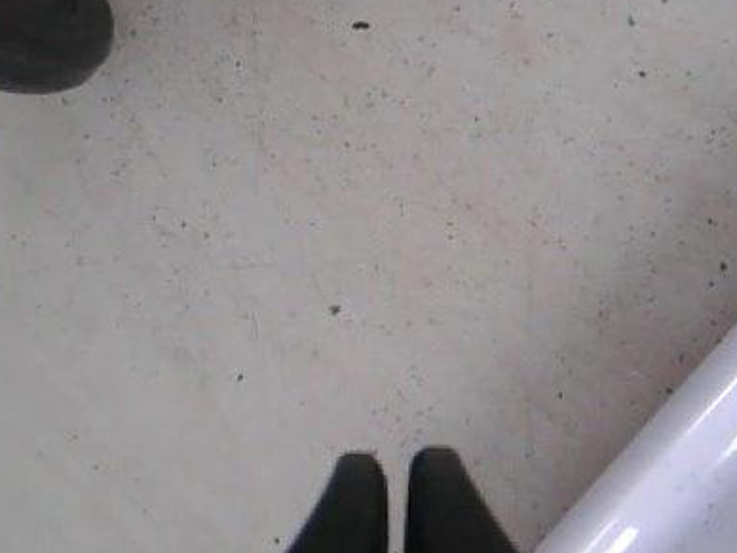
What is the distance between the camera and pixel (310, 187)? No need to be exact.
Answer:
Approx. 9 in
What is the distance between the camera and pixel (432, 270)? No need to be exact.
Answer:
Approx. 8 in
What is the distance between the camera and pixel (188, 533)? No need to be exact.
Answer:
Approx. 9 in
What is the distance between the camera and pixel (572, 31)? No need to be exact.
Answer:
Approx. 8 in
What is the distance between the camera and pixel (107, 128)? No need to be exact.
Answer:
Approx. 10 in
